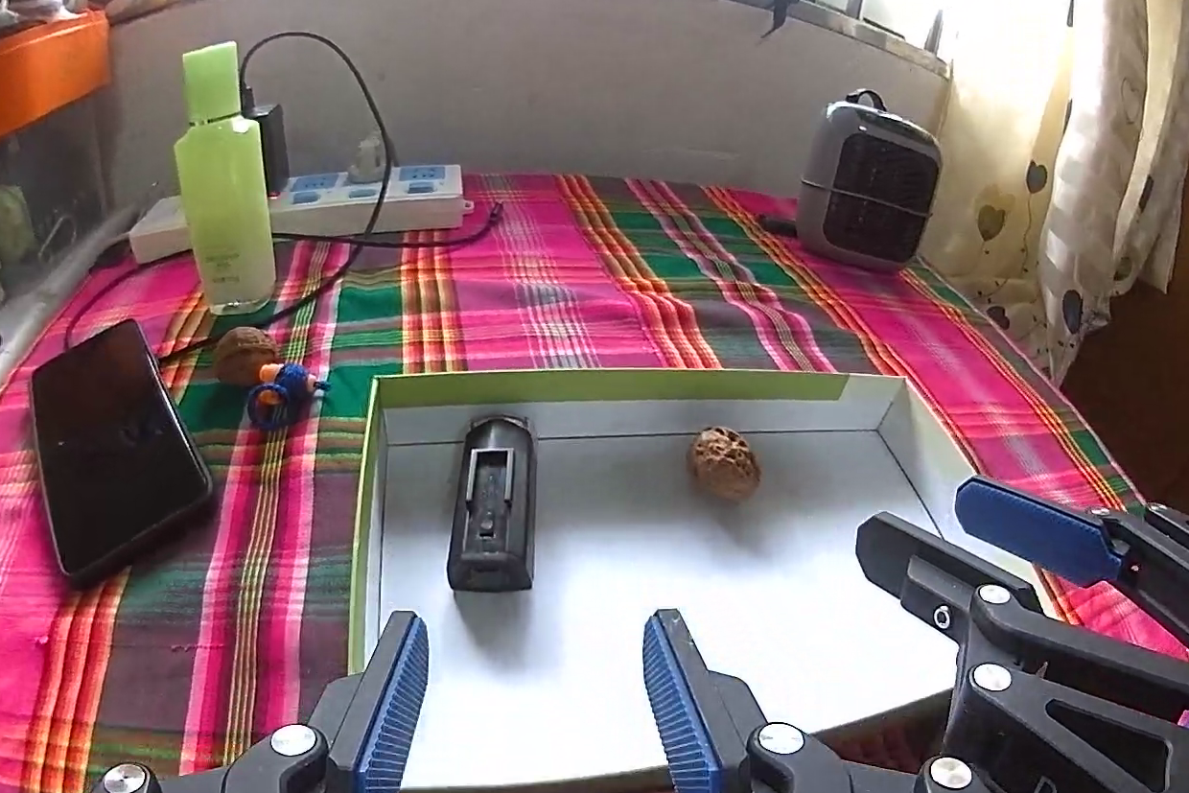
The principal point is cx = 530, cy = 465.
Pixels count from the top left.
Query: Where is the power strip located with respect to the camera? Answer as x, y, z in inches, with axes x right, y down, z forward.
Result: (-4.8, -7.9, 14.7)
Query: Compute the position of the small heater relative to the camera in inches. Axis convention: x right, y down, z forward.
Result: (10.2, -8.7, 14.2)
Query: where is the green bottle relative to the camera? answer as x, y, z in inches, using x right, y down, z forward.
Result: (-6.3, -5.8, 9.8)
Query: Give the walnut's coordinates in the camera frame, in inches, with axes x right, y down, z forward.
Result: (2.8, -0.2, 8.4)
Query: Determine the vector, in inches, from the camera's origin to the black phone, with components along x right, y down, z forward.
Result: (-7.1, -0.5, 8.3)
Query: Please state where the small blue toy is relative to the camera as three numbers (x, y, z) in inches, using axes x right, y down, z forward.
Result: (-4.1, -1.4, 9.0)
